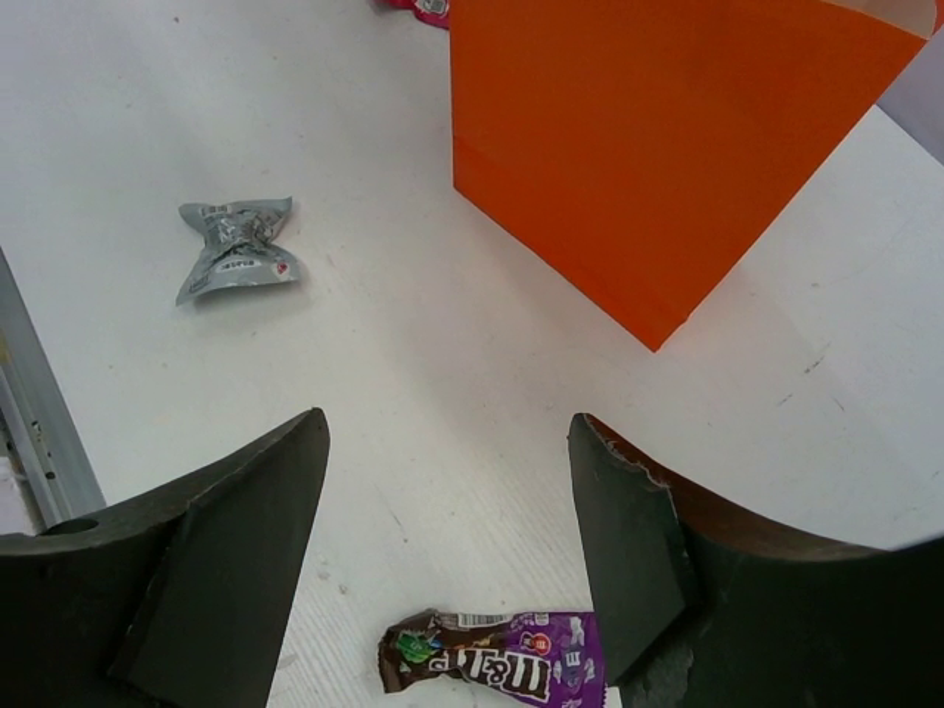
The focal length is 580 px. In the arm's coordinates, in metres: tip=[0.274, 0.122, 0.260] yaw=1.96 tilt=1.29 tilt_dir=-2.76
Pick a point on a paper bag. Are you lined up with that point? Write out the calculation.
Paper bag: at (634, 136)
Going straight down, the gripper lands at: (445, 536)
Error right in the image ≈ 0.088 m
Error up in the image ≈ 0.172 m
Image right, in the arm's axes = (cos(yaw), sin(yaw)) = (cos(1.96), sin(1.96)) = (-0.379, 0.925)
Image up, in the arm's axes = (-sin(yaw), cos(yaw)) = (-0.925, -0.379)
Move = error right * image right + error up * image up = 0.088 * (-0.379, 0.925) + 0.172 * (-0.925, -0.379) = (-0.192, 0.016) m
New position = tip + move = (0.274, 0.122) + (-0.192, 0.016) = (0.082, 0.138) m
Length of the move = sqrt((-0.192)^2 + 0.016^2) = 0.193 m
Lined up (within 0.02 m)? 0.193 >= 0.02, so no
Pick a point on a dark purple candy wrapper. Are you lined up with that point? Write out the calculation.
Dark purple candy wrapper: at (539, 657)
Going straight down, the gripper lands at: (445, 536)
Error right in the image ≈ 0.055 m
Error up in the image ≈ -0.068 m
Image right, in the arm's axes = (cos(yaw), sin(yaw)) = (cos(1.96), sin(1.96)) = (-0.379, 0.925)
Image up, in the arm's axes = (-sin(yaw), cos(yaw)) = (-0.925, -0.379)
Move = error right * image right + error up * image up = 0.055 * (-0.379, 0.925) + (-0.068) * (-0.925, -0.379) = (0.042, 0.077) m
New position = tip + move = (0.274, 0.122) + (0.042, 0.077) = (0.316, 0.199) m
Length of the move = sqrt(0.042^2 + 0.077^2) = 0.088 m
Lined up (within 0.02 m)? 0.088 >= 0.02, so no
